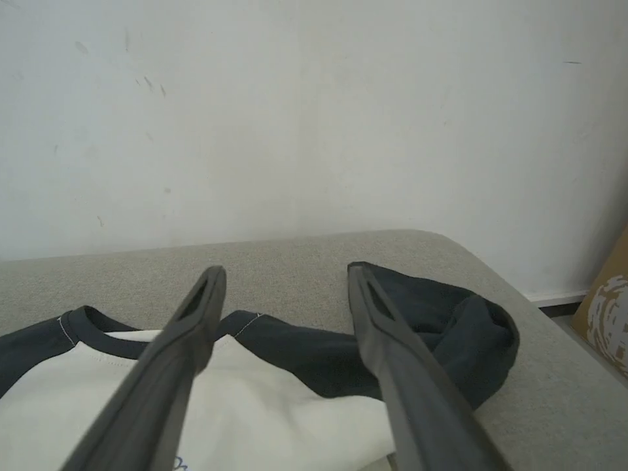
1. Quick one: depth of the spot at column 296, row 127?
Close to 482 mm.
2. What's the camera's distance to the spot at column 512, row 269?
Around 735 mm.
3. What depth does the camera see the white wall at pixel column 263, row 131 at?
Its depth is about 476 mm.
4. From where this photo was taken, how far away is the spot at column 270, row 375?
The spot at column 270, row 375 sits about 231 mm away.
5. What depth does the camera see the spot at column 365, row 237 at?
Somewhere near 461 mm.
6. What is the distance between the spot at column 270, row 375 and the white wall at pixel column 263, row 131, measured point to point?
approx 357 mm
